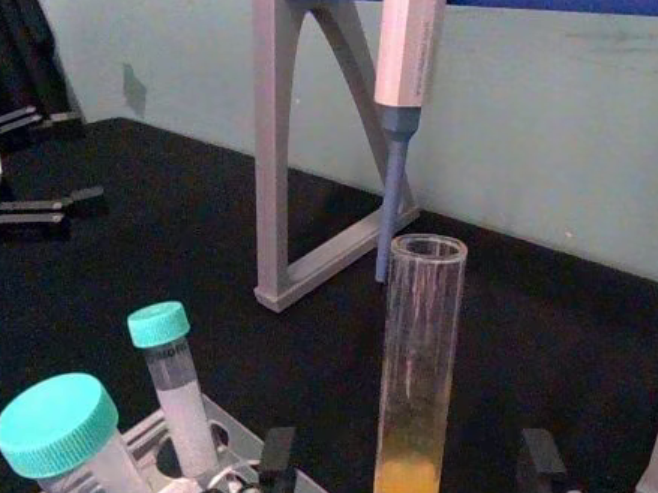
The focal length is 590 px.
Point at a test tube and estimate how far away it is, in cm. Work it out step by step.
Position in the image: (156, 327)
Edges: (152, 307), (208, 477)
Apparent size = √((208 − 152)² + (477 − 307)²) = 179 px
True size ≈ 7.3 cm
Depth = focal length × true size ÷ apparent size = 590 × 7.3 ÷ 179 = 24.1 cm
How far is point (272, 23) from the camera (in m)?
0.352
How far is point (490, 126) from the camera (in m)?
0.448
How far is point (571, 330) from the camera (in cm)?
37.9
